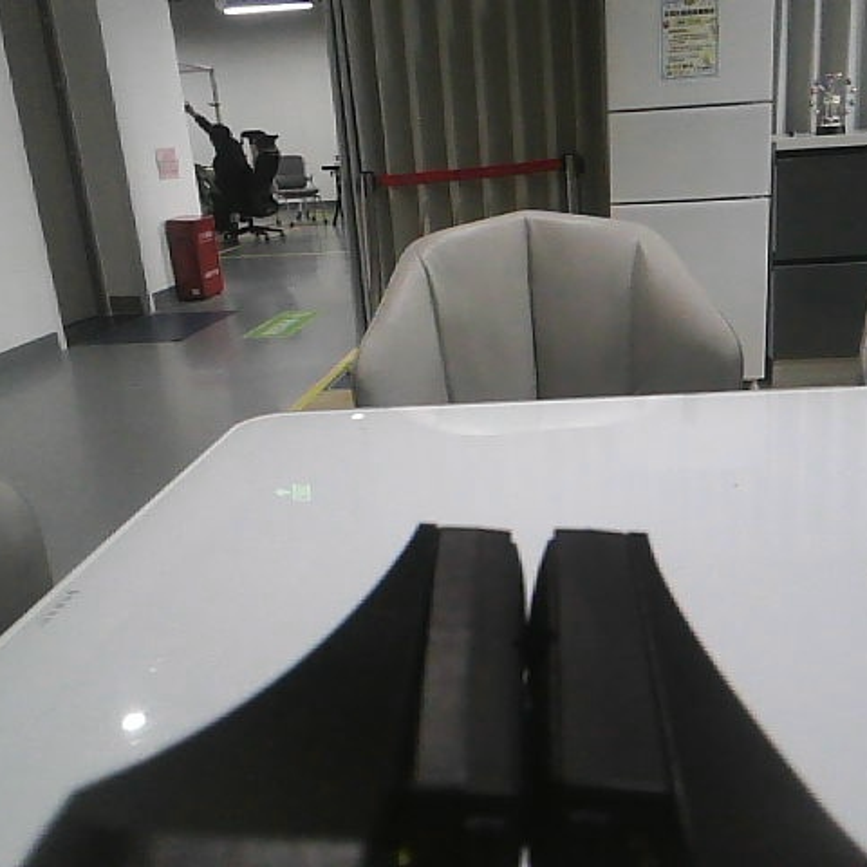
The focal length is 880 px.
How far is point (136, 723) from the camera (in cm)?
44.3
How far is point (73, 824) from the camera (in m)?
0.06
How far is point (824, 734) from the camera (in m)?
0.41
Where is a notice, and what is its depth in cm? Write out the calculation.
Position in the image: (690, 37)
Edges: (661, 39), (719, 39)
Span in the image = 719 - 661 = 58 px
Actual span ≈ 19.9 cm
Depth = focal length · actual span / span in the image = 880 · 19.9 / 58 = 301.9 cm
